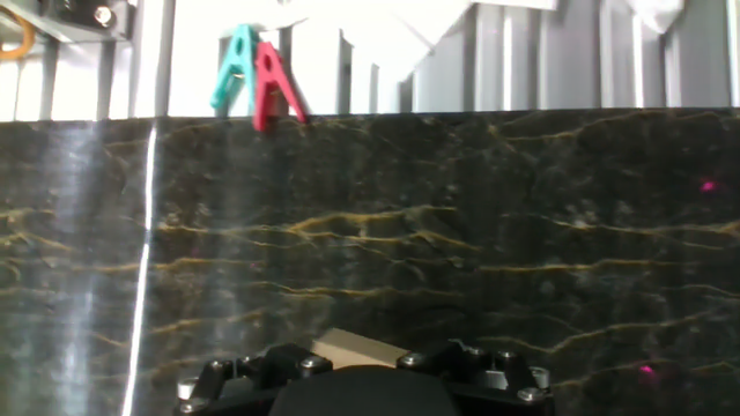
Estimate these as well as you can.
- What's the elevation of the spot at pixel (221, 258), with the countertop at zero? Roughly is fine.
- ~0 centimeters.
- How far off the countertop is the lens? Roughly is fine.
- ~32 centimeters.
